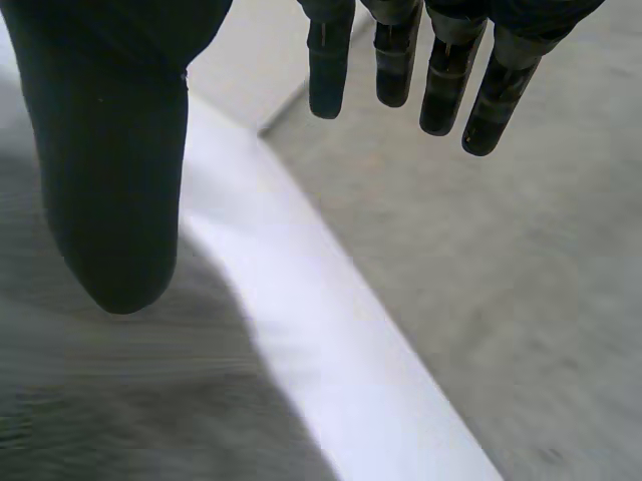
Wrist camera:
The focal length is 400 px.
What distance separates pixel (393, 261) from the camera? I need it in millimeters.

Approximately 677 mm.

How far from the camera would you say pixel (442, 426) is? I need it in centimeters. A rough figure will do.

Somewhere near 50 cm.

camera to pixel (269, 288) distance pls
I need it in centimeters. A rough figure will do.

Pixel (269, 288) sits about 42 cm away.

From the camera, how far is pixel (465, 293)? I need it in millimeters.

That's 606 mm.

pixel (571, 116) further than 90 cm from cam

no

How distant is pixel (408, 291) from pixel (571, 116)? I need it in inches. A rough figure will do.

About 14 in.

